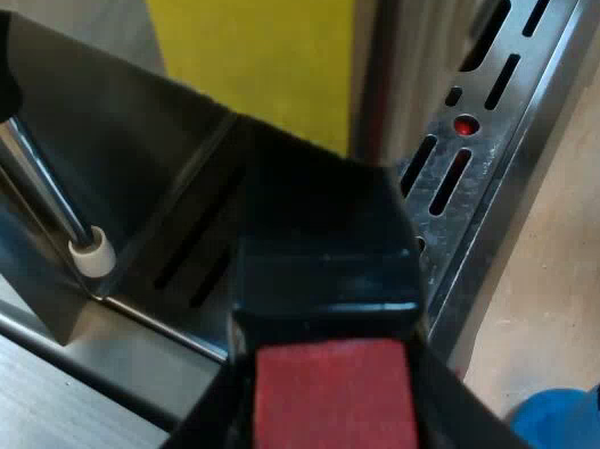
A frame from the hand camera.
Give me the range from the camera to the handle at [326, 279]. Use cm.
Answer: Around 9.1 centimeters
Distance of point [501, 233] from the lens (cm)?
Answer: Around 27.5 centimeters
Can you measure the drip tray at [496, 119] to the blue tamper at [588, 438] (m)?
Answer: Around 0.135 meters
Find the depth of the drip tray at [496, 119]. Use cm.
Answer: Around 30.0 centimeters
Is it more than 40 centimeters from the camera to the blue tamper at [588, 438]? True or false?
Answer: False
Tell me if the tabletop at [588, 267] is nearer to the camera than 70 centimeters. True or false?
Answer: True
